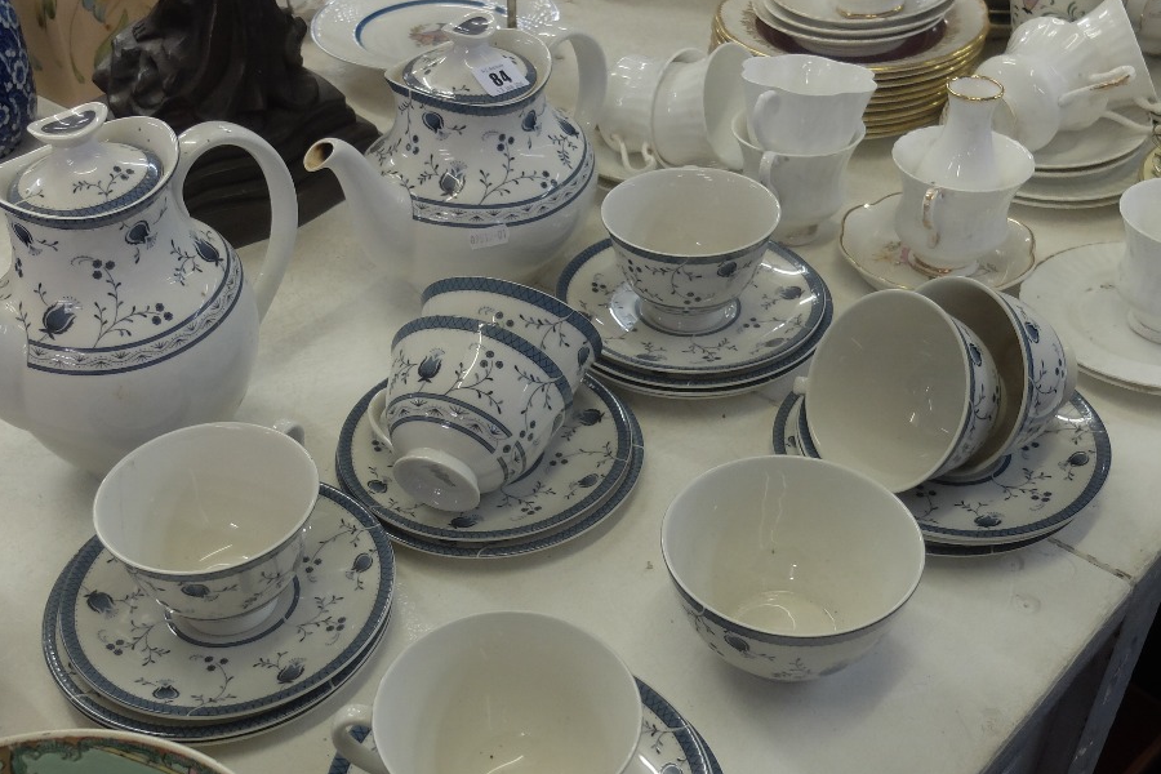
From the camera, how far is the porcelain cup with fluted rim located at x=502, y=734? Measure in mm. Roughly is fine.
791 mm

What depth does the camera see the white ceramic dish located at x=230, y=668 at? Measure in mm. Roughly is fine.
821 mm

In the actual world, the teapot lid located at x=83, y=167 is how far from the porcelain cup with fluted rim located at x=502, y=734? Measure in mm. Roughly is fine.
303 mm

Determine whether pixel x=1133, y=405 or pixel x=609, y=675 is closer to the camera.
pixel x=609, y=675

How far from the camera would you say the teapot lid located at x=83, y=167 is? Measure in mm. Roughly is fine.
859 mm

